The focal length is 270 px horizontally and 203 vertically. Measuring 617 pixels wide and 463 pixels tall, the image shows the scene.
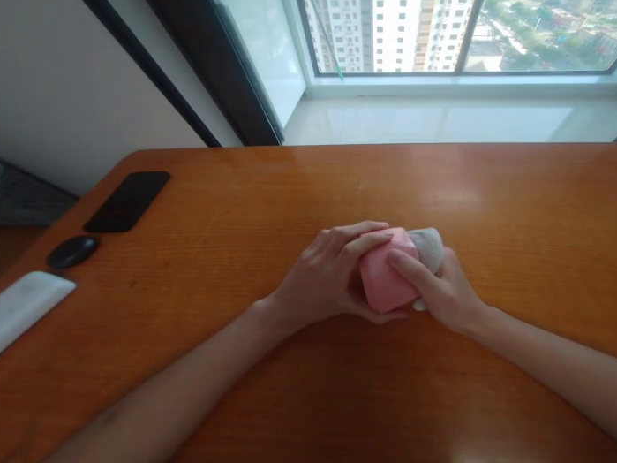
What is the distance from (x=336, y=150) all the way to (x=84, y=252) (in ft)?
1.516

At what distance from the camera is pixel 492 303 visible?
11.86 inches

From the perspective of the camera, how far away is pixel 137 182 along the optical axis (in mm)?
586

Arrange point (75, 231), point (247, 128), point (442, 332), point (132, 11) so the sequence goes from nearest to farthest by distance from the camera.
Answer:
point (442, 332)
point (132, 11)
point (75, 231)
point (247, 128)

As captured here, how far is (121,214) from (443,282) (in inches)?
21.21

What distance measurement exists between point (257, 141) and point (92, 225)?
15.02 inches

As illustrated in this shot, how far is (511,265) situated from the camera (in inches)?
12.39

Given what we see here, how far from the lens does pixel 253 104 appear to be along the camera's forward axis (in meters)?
0.564

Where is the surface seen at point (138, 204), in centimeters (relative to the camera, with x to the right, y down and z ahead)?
(-29.2, -6.9, 54.9)

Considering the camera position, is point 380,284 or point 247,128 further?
point 247,128

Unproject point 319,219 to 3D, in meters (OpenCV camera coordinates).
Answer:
(0.019, -0.026, 0.425)

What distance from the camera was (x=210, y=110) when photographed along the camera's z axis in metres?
0.555

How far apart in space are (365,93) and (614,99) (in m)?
1.699

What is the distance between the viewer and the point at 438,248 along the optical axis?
0.823 feet

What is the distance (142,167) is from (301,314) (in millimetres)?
528

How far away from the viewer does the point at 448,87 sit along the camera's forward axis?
5.095 feet

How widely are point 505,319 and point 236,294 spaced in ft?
1.026

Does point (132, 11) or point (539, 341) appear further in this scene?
point (132, 11)

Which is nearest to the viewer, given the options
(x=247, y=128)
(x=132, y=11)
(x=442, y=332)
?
(x=442, y=332)

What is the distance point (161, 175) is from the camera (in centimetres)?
58.5

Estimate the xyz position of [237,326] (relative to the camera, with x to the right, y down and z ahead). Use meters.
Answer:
(-0.068, 0.126, 0.330)

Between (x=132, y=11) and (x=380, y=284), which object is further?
(x=132, y=11)

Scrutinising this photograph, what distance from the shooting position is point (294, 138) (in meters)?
2.186
